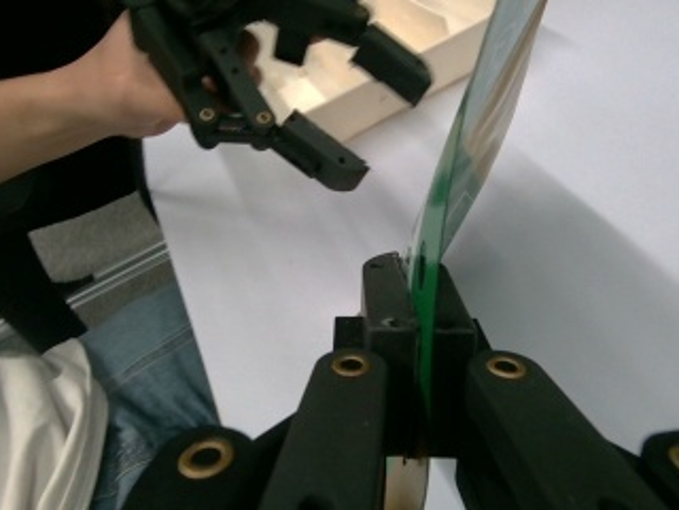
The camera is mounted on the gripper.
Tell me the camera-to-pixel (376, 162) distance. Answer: I'd estimate 0.372 m.
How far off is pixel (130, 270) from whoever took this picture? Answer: 1.364 m or so.
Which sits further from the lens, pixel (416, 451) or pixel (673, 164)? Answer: I think pixel (673, 164).
